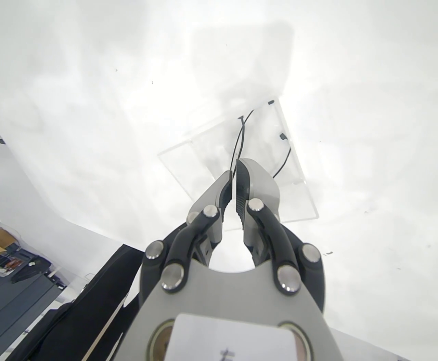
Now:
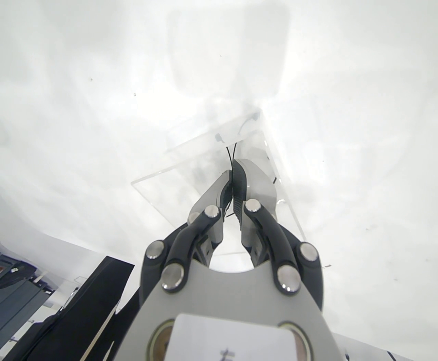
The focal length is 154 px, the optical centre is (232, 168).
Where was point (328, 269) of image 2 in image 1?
[330, 256]
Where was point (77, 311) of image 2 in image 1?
[88, 301]
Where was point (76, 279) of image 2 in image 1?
[87, 276]
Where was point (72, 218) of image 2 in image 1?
[91, 203]
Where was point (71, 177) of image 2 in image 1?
[93, 162]
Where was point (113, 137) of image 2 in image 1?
[132, 123]
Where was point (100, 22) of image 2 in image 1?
[127, 19]
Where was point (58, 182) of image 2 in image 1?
[81, 166]
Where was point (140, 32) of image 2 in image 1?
[159, 27]
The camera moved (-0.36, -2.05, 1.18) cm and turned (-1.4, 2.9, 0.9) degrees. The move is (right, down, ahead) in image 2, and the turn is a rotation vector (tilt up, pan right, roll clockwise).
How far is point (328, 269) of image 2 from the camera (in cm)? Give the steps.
In image 1: (330, 256)
Lens distortion: small
Without the rotation = (330, 256) rotated by (1.4, -2.9, -0.9) degrees = (319, 247)
Parallax in y = 247 − 269 = -22 px
Pixels from centre = 247 − 168 = 79 px
Depth = (focal length × move down − pixels from centre × move ahead) / parallax = (154 × (-2.05) − 79 × 1.18) / (-22) = (-315.7 − 93.22) / (-22) = -408.92 / (-22) = 18.6 cm
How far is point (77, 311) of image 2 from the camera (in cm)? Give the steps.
In image 1: (88, 301)
Lens distortion: small
Without the rotation = (88, 301) rotated by (1.4, -2.9, -0.9) degrees = (78, 303)
Parallax in y = 303 − 311 = -8 px, too small to triangulate
Depth by eye ≈ 54.7 cm
